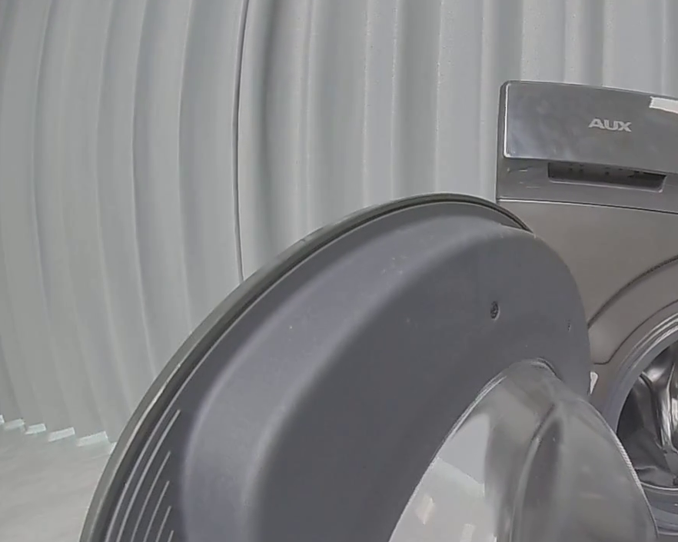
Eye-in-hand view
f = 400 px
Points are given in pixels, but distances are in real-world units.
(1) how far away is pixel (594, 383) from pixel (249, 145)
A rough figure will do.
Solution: ~945 millimetres
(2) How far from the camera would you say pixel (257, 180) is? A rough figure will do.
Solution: ~1058 millimetres
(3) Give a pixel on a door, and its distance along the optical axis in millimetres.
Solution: (376, 427), 118 millimetres
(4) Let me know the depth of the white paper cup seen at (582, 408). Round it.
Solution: I'd need a view that shows the white paper cup, and this one doesn't.
